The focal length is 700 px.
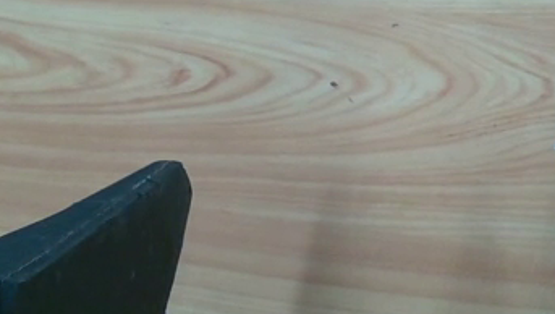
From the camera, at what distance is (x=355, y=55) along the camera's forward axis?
0.855 ft

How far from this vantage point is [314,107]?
0.256 m

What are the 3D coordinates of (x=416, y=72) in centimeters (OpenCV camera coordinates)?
(5.1, -3.1, 25.1)

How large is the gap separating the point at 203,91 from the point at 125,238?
0.153m

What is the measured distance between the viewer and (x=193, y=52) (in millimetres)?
282

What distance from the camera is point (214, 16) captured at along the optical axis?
0.287m

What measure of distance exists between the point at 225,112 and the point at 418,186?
0.079 m

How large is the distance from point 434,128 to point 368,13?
5.8cm

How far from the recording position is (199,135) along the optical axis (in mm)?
265

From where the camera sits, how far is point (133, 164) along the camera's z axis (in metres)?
0.267

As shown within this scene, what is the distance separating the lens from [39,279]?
9.7 cm

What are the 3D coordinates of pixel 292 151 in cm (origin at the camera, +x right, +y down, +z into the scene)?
(0.6, -0.2, 25.1)

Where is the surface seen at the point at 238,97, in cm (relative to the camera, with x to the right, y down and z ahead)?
(-1.4, -2.2, 26.7)

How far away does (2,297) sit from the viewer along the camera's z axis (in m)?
0.089

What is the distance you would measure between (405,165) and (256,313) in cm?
6.8

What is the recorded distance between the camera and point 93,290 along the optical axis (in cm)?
11.2
